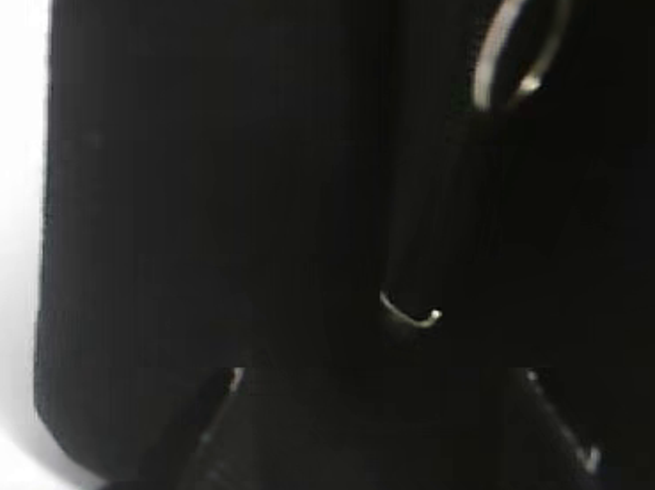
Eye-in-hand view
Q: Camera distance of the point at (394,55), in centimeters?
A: 12.5cm
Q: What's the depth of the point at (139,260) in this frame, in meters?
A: 0.154m
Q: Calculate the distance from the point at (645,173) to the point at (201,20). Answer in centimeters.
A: 6.8cm
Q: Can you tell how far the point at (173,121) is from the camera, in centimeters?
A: 13.9cm
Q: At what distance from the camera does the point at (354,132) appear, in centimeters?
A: 13.2cm
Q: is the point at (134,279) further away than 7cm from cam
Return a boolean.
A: true
